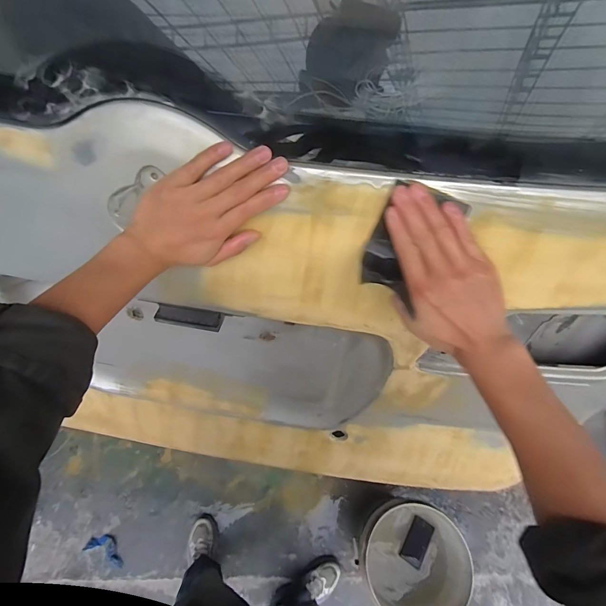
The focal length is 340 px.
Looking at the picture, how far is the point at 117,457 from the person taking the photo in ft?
4.63

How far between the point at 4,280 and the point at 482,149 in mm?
645

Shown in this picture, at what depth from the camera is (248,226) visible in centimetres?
36.2

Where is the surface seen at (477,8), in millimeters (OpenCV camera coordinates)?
(838, -1411, 1642)

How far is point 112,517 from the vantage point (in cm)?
133.6

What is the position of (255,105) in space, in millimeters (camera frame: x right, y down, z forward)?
(-41, -172, 297)

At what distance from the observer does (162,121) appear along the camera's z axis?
12.31 inches

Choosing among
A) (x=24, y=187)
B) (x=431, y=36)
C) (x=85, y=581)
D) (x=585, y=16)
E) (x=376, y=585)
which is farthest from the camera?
(x=431, y=36)

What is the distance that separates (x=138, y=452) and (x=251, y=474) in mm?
477

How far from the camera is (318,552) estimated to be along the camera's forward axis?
4.282 feet

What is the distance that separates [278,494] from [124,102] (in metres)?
1.42

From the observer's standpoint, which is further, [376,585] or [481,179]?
[376,585]

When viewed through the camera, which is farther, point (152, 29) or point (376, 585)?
point (152, 29)

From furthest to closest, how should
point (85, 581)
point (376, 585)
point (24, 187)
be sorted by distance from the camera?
point (85, 581) → point (376, 585) → point (24, 187)

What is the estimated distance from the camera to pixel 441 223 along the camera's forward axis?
315 millimetres

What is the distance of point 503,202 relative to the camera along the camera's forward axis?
328 millimetres

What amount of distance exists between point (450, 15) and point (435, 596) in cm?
245.0

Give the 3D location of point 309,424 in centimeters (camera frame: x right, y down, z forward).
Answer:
(1.3, 22.8, 64.2)

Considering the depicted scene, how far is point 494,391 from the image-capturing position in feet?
1.05

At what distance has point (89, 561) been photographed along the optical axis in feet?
4.16

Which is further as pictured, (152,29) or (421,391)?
(152,29)

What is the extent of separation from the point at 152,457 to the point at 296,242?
1408 mm

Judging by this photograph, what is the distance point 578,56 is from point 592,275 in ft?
5.76
